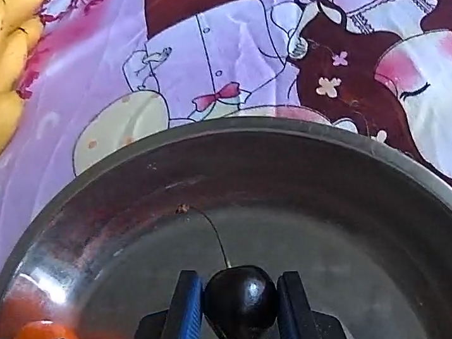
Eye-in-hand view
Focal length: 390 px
Operator: Assuming grippers parked at each side edge of the image and the closer one picks things up, will the left gripper pick up the steel bowl at (387, 248)?
Robot: No
Operator: Which side of the image centre has room free of the steel bowl at (387, 248), left or right?
Robot: Left
